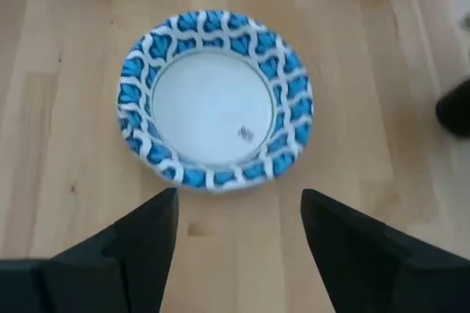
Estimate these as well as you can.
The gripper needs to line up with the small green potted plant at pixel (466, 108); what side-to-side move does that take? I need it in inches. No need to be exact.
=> Right 11 inches
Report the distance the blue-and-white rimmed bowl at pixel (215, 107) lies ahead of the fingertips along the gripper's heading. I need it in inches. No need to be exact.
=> 8 inches
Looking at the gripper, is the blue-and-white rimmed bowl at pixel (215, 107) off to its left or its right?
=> Left
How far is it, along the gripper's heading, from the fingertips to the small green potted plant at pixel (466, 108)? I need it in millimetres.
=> 221 millimetres
